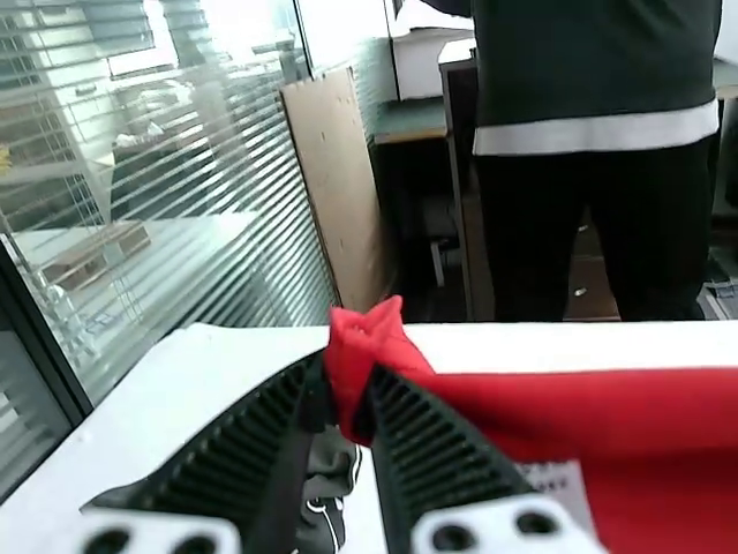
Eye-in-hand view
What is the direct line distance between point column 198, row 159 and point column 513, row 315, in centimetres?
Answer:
72.7 centimeters.
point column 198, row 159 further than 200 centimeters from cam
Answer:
No.
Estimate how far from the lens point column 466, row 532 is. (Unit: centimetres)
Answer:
7.3 centimeters.
